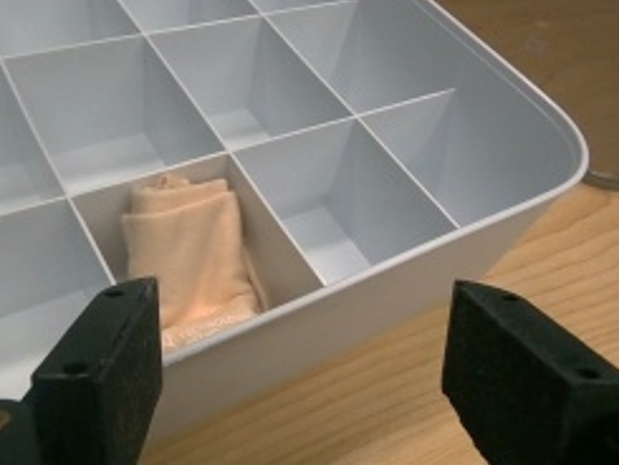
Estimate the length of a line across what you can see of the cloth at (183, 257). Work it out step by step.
Real size: about 4.3 cm
Endpoints: (130, 271), (243, 243)
Apparent size = sqrt((243 - 130)^2 + (271 - 243)^2) = 116 px
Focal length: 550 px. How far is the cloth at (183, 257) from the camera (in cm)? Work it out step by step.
Distance = focal length * real size / apparent size = 550 * 4.3 / 116 = 20.4 cm
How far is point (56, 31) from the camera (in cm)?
29.4
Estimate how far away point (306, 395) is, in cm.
21.9
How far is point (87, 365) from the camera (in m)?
0.071
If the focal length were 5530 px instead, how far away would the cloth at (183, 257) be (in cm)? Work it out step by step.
Distance = focal length * real size / apparent size = 5530 * 4.3 / 116 = 205.0 cm
